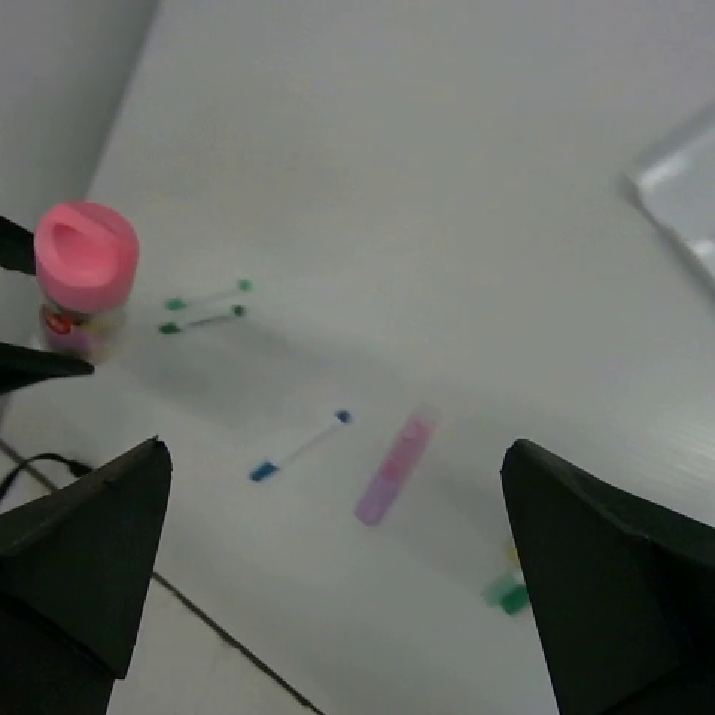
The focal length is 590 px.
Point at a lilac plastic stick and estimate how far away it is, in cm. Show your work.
Pixel: (411, 443)
Opposite edges: (364, 523), (431, 409)
Apparent size = sqrt((431 - 364)**2 + (523 - 409)**2) = 132 px
Real size ~ 11.6 cm
Depth = focal length * real size / apparent size = 590 * 11.6 / 132 = 51.8 cm
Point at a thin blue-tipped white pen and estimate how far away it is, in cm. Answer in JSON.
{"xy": [341, 417], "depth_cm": 54.9}
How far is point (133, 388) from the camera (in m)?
0.706
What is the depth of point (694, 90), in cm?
44.3
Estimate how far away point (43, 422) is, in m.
0.787
